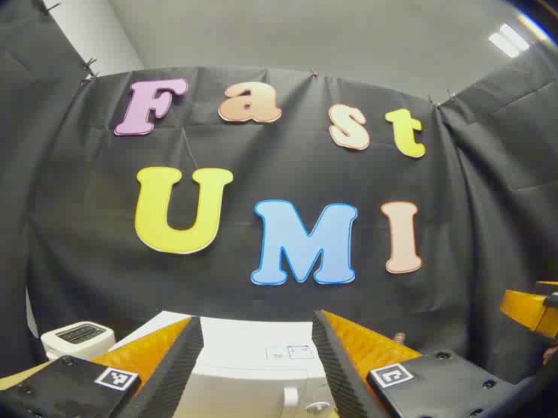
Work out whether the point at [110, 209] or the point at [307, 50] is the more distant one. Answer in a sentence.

Between the point at [110, 209] and the point at [307, 50], the object deeper in the scene is the point at [307, 50].

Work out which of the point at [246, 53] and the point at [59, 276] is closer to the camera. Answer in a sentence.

Of the point at [59, 276] and the point at [246, 53], the one nearer the lens is the point at [59, 276].

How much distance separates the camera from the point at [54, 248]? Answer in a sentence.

As far as I can tell, the point at [54, 248] is 24 inches from the camera.

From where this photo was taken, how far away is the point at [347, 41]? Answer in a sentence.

In this image, the depth of the point at [347, 41] is roughly 66 inches.

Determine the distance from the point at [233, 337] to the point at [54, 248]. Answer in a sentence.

The real-world distance between the point at [233, 337] and the point at [54, 248] is approximately 31 inches.

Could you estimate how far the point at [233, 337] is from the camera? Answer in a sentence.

The z-distance from the camera to the point at [233, 337] is 19 inches.

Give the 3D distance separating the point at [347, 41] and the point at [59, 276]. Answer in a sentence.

The point at [59, 276] lies at a distance from the point at [347, 41] of about 110 inches.

